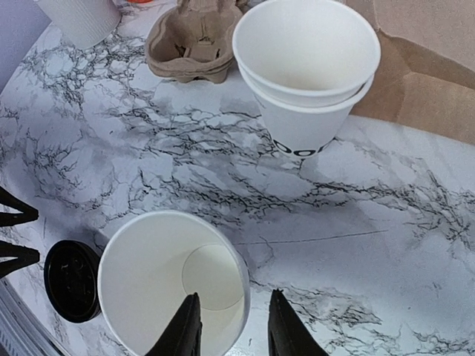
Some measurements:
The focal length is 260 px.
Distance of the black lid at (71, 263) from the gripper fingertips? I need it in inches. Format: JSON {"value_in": 9.2}
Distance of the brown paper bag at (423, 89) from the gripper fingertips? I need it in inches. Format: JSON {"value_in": 9.1}
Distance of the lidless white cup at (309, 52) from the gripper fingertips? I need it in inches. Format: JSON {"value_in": 6.9}
